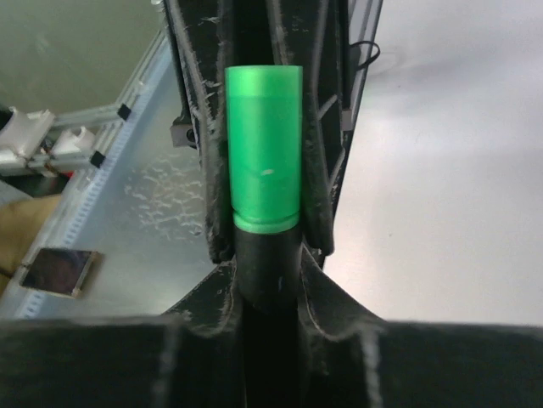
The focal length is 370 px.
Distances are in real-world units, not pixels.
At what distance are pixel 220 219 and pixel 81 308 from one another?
0.55 meters

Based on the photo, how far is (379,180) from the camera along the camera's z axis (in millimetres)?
427

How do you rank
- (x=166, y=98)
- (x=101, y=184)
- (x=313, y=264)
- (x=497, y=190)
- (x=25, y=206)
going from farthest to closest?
(x=25, y=206) > (x=166, y=98) > (x=101, y=184) > (x=497, y=190) > (x=313, y=264)

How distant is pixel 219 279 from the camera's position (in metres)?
0.10

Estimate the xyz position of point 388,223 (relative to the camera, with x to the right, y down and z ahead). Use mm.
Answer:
(127, 21, 396)

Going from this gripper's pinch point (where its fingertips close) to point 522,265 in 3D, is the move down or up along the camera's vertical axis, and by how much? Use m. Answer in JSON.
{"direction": "down", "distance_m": 0.037}

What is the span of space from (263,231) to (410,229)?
0.34 m

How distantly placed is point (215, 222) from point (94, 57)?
1.86 metres

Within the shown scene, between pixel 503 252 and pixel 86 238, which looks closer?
pixel 503 252

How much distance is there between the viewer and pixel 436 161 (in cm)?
40.7

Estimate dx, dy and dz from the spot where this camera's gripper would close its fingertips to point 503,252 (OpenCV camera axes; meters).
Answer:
(0.213, 0.027, 0.181)

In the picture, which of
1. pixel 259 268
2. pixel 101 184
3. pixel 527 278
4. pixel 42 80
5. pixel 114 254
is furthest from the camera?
pixel 42 80

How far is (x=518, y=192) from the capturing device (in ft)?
1.15

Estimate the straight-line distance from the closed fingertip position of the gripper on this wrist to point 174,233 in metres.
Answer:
0.41

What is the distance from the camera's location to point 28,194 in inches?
68.01

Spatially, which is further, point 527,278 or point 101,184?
point 101,184

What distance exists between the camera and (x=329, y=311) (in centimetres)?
7.8

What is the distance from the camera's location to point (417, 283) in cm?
35.1

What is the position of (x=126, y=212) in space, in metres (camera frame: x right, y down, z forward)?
(-0.240, 0.015, 0.609)

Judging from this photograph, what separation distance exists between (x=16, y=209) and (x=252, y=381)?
39.03 inches

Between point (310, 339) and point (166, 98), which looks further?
point (166, 98)

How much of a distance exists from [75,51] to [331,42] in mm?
1836

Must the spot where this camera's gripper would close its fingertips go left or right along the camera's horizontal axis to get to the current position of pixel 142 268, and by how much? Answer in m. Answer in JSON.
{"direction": "left", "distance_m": 0.185}

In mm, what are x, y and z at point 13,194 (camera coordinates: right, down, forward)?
(-1205, -46, 1701)

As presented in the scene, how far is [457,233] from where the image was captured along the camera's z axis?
35.7 centimetres

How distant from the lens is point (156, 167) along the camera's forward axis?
63.5 cm

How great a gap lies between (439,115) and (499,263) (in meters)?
0.19
